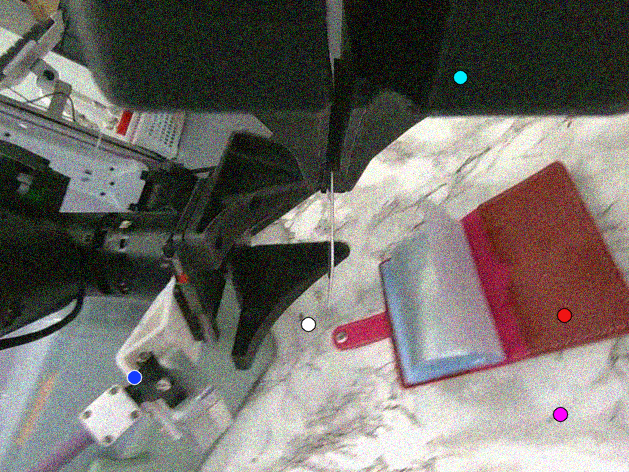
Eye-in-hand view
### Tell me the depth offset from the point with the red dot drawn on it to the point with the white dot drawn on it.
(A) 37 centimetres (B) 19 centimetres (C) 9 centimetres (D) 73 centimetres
B

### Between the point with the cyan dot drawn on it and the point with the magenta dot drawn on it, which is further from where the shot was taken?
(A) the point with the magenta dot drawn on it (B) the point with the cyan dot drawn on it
A

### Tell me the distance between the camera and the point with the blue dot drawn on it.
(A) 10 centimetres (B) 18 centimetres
B

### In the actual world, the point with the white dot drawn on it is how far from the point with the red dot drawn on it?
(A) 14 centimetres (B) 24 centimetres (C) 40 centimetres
B

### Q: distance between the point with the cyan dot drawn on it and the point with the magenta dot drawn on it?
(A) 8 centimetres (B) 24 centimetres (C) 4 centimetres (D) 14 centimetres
B

